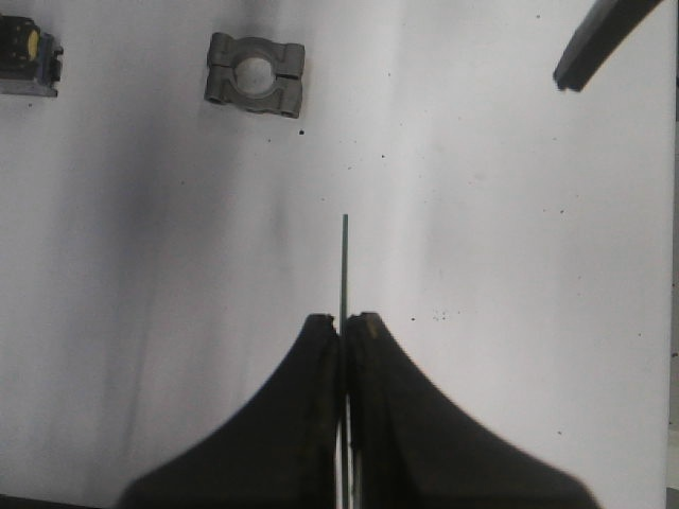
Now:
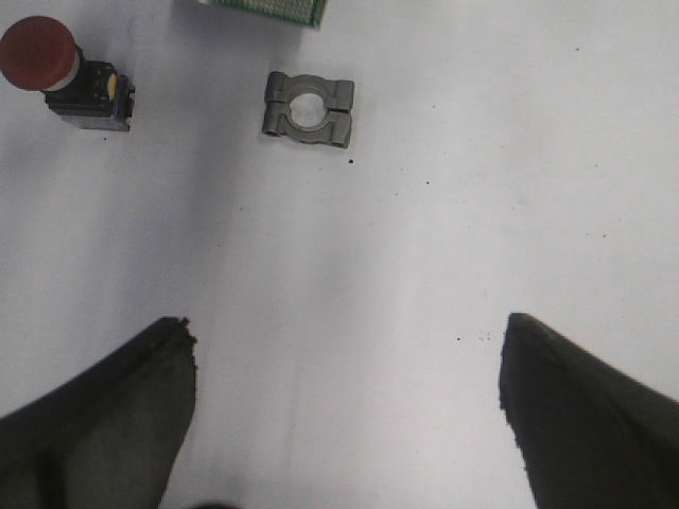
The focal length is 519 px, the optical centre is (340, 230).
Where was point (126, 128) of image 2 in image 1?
[53, 94]
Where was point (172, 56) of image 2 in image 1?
[104, 14]
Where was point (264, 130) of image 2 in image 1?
[207, 97]
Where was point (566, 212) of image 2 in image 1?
[524, 187]
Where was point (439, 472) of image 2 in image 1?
hidden
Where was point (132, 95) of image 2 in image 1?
[59, 57]
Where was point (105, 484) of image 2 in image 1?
on the gripper
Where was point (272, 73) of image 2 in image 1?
[215, 34]
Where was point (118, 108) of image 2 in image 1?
[42, 71]
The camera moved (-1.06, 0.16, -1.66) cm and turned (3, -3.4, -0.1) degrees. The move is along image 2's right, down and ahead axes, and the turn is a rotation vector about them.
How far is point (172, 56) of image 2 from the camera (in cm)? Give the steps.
Match in image 1: (104, 14)
Lens distortion: small
With the camera's turn undone = (104, 14) rotated by (-3, 3.4, 0.1) degrees = (145, 50)
Shift in x = 145 − 172 = -27 px
Pixels from centre = 145 − 340 = -195 px
Depth = (focal length × move right − pixels from centre × move ahead) / shift = (519 × (-1.06) − (-195) × (-1.66)) / (-27) = (-550.14 − 323.7) / (-27) = -873.84 / (-27) = 32.4 cm
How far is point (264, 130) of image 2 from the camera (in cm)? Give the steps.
Match in image 1: (207, 97)
Lens distortion: small
With the camera's turn undone = (207, 97) rotated by (-3, 3.4, 0.1) degrees = (241, 127)
Shift in x = 241 − 264 = -23 px
Pixels from centre = 241 − 340 = -99 px
Depth = (focal length × move right − pixels from centre × move ahead) / shift = (519 × (-1.06) − (-99) × (-1.66)) / (-23) = (-550.14 − 164.34) / (-23) = -714.48 / (-23) = 31.1 cm
